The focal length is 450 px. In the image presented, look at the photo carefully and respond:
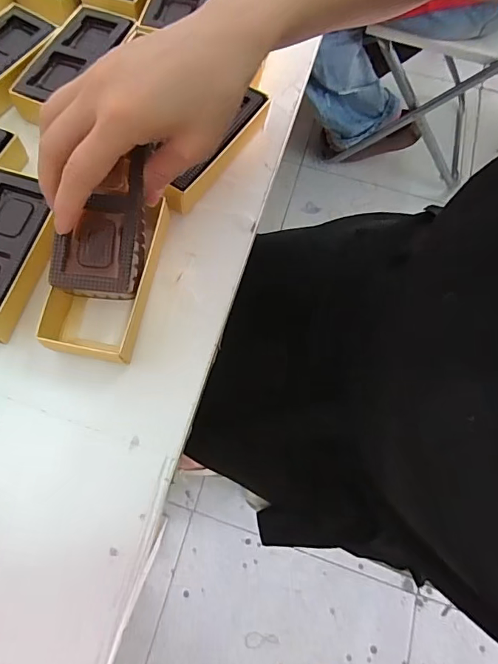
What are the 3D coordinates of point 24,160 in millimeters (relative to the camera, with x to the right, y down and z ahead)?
(-180, -139, 329)

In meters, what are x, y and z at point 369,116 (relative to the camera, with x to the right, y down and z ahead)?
(0.277, -0.510, 1.016)

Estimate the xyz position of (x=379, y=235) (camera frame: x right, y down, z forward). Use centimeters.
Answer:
(14.2, -11.1, 50.1)

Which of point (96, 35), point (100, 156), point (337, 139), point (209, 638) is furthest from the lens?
point (337, 139)

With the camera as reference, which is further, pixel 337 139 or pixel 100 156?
pixel 337 139

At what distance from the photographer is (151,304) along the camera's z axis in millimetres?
312

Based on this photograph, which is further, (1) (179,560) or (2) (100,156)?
(1) (179,560)

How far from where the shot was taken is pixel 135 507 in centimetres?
27.7

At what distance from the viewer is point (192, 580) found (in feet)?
3.015

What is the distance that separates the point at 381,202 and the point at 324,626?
952 millimetres

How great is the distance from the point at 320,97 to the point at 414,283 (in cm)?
72.6

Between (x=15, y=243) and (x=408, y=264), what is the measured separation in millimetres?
350

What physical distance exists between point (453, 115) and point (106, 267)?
1322 millimetres

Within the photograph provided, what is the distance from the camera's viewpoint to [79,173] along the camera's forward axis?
22.0 centimetres

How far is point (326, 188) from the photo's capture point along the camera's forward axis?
1193 mm

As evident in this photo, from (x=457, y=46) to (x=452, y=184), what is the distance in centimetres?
41.8

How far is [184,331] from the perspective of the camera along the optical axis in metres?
0.309

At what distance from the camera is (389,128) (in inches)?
40.06

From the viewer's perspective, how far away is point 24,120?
13.44 inches

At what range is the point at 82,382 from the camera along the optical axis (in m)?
0.293

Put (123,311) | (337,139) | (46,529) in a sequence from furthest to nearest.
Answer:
1. (337,139)
2. (123,311)
3. (46,529)

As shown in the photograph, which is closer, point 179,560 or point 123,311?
point 123,311

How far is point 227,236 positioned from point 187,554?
2.578 ft
